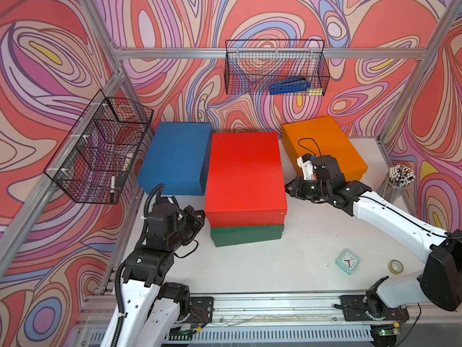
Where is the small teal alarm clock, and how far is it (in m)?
(346, 261), 0.824 m
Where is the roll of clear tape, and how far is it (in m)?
(396, 266), 0.836 m
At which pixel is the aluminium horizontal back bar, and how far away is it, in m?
(414, 54), 0.917 m
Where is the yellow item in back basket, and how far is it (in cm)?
(312, 92), 85.7 cm
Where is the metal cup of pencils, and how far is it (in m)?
(399, 176), 0.855 m
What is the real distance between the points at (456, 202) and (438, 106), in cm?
34.4
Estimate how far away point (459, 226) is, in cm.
79.0
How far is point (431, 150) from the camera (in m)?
0.909
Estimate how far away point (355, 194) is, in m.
0.586
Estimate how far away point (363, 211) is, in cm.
55.4
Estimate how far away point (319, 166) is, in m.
0.640
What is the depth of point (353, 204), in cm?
57.4
